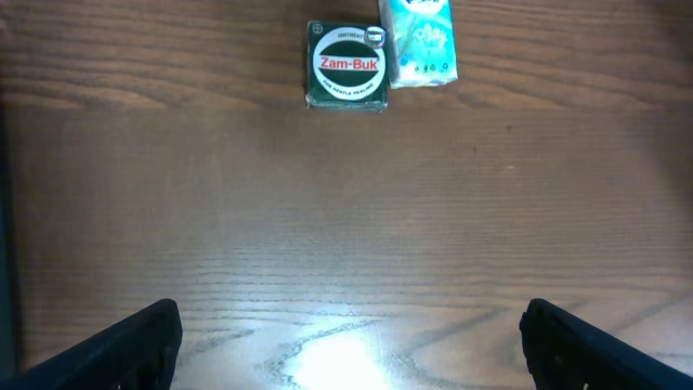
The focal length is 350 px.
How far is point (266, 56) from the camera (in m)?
0.286
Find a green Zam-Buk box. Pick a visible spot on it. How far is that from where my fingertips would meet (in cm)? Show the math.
Where the fingertips would meet: at (346, 320), depth ~ 9.5 cm
Green Zam-Buk box: at (348, 69), depth ~ 27.0 cm
Forward = object depth - fingertip depth = 27.0 - 9.5 = 17.5 cm
Right of the fingertips ~ 0.0 cm
Down from the fingertips ~ -13.1 cm
Total distance = sqrt(forward**2 + right**2 + down**2) = sqrt(17.5**2 + 0.0**2 + (-13.1)**2) = 21.9 cm
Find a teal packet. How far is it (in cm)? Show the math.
Location: (417, 20)
Opposite edges: (388, 45), (453, 38)
Size in pixels = sqrt((453 - 388)**2 + (45 - 38)**2) = 65 px
Physical size ~ 5.1 cm
Depth = focal length * physical size / size in pixels = 350 * 5.1 / 65 = 27.5 cm
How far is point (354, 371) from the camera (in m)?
0.302
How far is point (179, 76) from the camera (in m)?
0.278
